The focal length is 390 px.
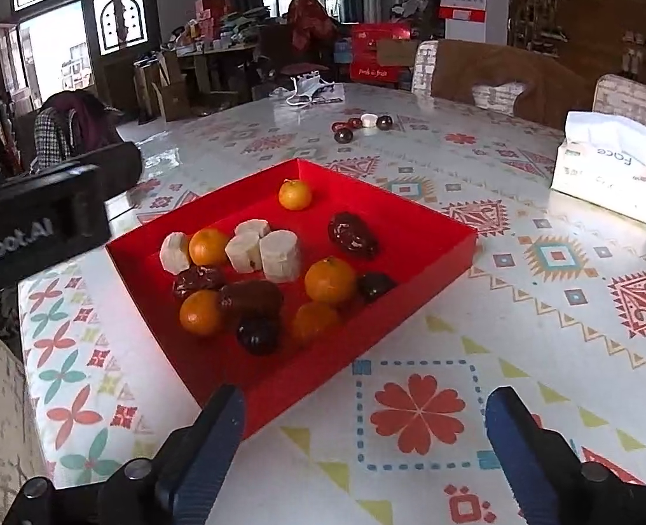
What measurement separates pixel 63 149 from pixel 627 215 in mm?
1331

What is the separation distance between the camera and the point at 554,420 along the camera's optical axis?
18.1cm

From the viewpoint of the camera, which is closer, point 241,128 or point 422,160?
point 422,160

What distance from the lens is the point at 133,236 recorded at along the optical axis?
0.340 meters

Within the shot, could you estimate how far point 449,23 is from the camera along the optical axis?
7.414 ft

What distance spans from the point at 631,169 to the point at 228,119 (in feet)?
2.389

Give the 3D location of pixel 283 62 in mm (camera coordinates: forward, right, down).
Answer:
(3349, -407, -1897)

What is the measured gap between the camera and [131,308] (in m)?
0.304

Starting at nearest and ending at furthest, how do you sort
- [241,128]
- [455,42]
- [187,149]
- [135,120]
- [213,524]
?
[213,524] → [187,149] → [241,128] → [455,42] → [135,120]

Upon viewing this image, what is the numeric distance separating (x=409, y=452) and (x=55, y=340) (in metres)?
0.298

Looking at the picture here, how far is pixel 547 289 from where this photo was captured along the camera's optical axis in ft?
0.887

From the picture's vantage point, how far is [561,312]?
0.249m

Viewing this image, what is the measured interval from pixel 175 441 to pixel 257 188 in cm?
35.2

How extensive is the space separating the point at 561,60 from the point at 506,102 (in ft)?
9.514

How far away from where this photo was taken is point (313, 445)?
19.4cm

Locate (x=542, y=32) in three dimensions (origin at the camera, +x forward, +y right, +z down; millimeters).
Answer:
(2821, 2010, -2255)

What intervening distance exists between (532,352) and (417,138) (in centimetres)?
42.5

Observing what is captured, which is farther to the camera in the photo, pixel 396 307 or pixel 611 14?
pixel 611 14

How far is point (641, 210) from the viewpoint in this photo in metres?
0.330

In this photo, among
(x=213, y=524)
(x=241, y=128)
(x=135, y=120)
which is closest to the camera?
(x=213, y=524)

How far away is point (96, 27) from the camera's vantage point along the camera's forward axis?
12.074 ft

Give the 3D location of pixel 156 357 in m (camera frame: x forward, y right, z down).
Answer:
(0.255, -0.121, 0.066)

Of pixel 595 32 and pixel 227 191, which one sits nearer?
pixel 227 191
